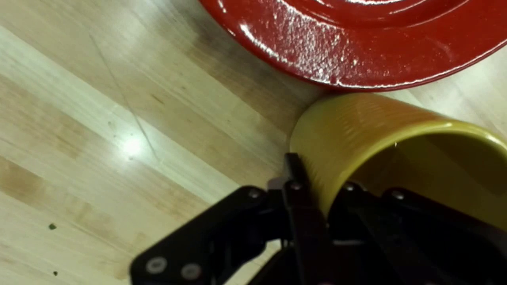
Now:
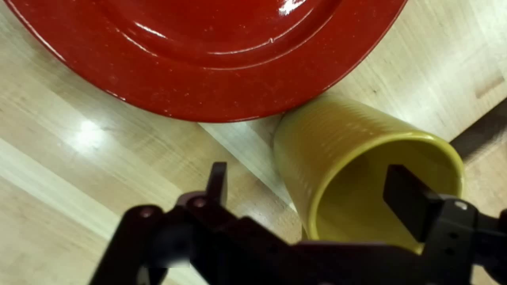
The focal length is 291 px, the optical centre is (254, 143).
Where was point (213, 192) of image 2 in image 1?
on the gripper
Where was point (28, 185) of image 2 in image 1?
[184, 180]
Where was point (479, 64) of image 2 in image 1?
out of view
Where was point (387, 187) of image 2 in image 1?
on the gripper
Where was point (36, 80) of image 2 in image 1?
[196, 66]
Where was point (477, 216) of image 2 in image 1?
on the gripper
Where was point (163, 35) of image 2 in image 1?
out of view
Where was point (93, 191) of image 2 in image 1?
[245, 180]
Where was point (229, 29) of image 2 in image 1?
out of view
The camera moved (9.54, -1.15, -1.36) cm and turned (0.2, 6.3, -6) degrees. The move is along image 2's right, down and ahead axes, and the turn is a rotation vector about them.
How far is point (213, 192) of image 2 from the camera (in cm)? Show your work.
In image 1: it moves with the camera, so can't triangulate
Depth ~ 12.4 cm
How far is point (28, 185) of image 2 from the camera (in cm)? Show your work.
In image 1: (184, 180)
Lens distortion: small
Without the rotation = (184, 180) rotated by (-0.2, -6.3, 6) degrees = (145, 173)
Disparity in x = 145 - 28 = 117 px
Pixels from centre = 145 - 254 = -109 px
Depth = (focal length * move right - pixels from centre * move ahead) / disparity = (291 * 9.54 - (-109) * (-1.36)) / 117 = (2776.14 - 148.24) / 117 = 2627.9 / 117 = 22.5 cm
